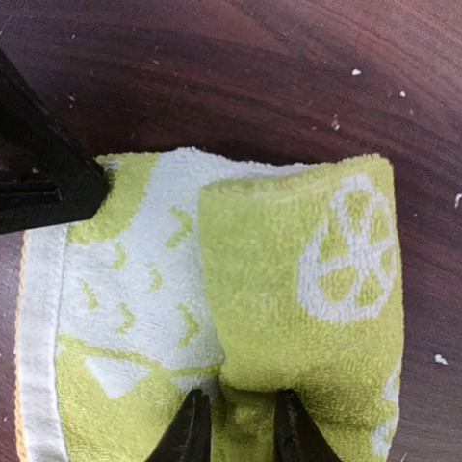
The left/right displacement of the towel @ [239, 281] relative to the tool tip is 0.1 centimeters to the left.
The towel lies at roughly 7.5 centimeters from the camera.
Relative to where the jaws point in the wrist view, the towel is 4.6 centimeters up.
